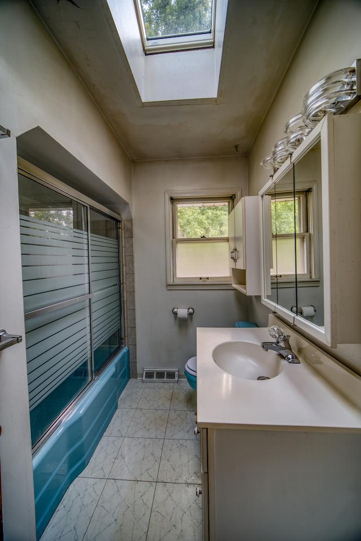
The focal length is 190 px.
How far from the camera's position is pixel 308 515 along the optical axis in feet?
2.24

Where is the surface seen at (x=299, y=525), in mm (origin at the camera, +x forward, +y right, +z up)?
(687, 428, -919)

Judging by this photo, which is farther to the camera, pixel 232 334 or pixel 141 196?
pixel 141 196

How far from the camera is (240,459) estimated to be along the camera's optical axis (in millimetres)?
664

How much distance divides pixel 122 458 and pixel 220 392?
1112 millimetres

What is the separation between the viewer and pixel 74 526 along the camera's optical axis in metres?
0.98

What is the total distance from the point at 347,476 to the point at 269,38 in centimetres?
198

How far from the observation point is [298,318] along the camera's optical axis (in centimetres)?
91

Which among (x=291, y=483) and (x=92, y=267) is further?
(x=92, y=267)

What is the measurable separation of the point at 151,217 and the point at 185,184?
1.72ft

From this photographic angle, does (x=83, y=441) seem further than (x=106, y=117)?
No

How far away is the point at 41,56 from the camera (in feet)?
2.95

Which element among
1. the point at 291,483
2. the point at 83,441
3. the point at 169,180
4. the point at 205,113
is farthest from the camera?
the point at 169,180

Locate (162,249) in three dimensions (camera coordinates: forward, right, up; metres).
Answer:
(2.16, -0.20, 0.24)

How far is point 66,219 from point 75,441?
1.45 meters

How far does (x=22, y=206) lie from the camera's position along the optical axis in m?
1.06

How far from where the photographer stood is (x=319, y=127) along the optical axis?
2.23 feet

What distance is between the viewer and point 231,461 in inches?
26.2

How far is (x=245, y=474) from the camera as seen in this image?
67 cm

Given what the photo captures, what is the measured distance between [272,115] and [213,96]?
46 cm

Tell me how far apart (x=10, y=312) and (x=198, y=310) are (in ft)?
5.43

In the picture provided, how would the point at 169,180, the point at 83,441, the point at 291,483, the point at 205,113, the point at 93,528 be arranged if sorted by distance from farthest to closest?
the point at 169,180, the point at 205,113, the point at 83,441, the point at 93,528, the point at 291,483

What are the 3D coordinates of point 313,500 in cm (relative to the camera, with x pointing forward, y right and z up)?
(67, 47, -81)
